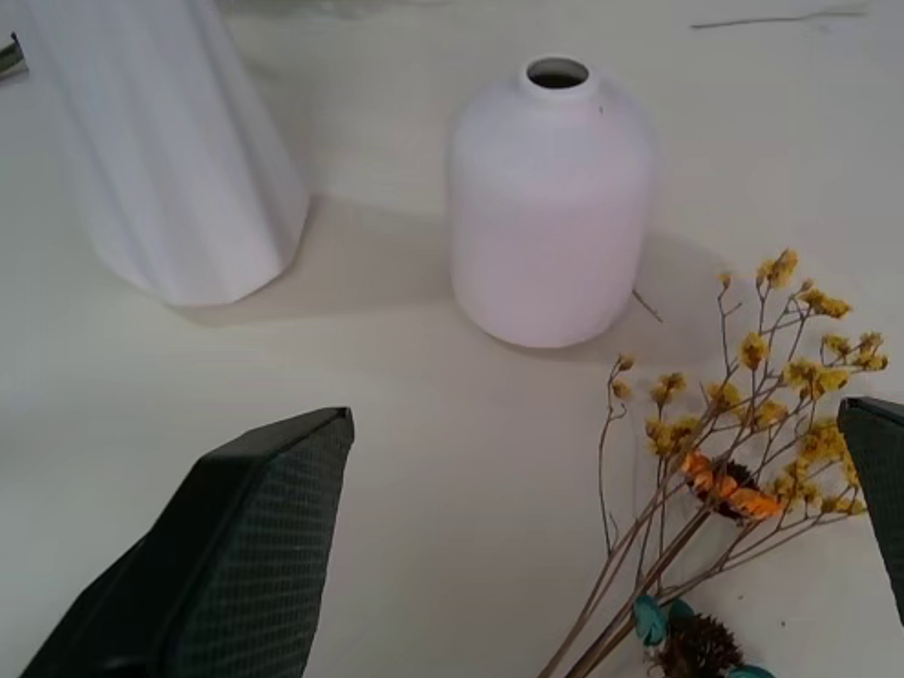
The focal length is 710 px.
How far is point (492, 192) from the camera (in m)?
0.239
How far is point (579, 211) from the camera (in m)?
0.238
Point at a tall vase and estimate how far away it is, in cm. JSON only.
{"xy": [192, 189], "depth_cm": 25.3}
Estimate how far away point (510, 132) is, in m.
0.232
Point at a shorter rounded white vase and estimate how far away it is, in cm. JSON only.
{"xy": [552, 150], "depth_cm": 23.2}
